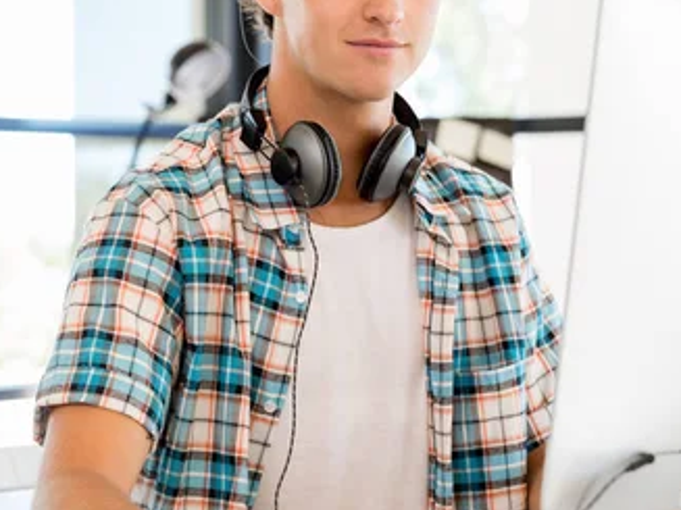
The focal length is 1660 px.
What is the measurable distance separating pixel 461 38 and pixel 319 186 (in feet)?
9.29

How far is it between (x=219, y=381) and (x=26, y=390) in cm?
258

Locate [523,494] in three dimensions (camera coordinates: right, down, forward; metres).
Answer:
(0.20, 0.27, 1.85)

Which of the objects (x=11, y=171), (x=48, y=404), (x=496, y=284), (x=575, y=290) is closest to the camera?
(x=575, y=290)

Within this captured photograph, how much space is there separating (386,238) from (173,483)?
36cm

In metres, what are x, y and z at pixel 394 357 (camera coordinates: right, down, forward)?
(0.06, 0.11, 1.79)

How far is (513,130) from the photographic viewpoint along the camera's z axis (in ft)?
13.8

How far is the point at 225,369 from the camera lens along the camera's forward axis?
1686 mm

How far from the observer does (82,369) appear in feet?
5.01

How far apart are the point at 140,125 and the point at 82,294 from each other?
113 inches

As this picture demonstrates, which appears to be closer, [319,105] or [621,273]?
[621,273]

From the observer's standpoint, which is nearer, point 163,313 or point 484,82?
point 163,313

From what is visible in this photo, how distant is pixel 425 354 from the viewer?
1.79 meters

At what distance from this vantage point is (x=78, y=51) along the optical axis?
4297 millimetres

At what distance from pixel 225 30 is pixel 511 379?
9.82ft

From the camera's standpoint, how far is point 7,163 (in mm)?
4124

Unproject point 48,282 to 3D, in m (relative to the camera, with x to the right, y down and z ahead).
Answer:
(-0.73, 0.07, 4.23)

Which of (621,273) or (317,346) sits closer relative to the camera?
(621,273)

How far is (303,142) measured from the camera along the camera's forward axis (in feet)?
5.63

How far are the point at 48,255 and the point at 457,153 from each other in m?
1.06

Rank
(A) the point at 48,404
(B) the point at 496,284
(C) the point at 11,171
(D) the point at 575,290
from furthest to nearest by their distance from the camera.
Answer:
(C) the point at 11,171 > (B) the point at 496,284 > (A) the point at 48,404 > (D) the point at 575,290

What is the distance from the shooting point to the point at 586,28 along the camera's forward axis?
4143 millimetres

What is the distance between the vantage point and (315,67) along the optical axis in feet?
5.91
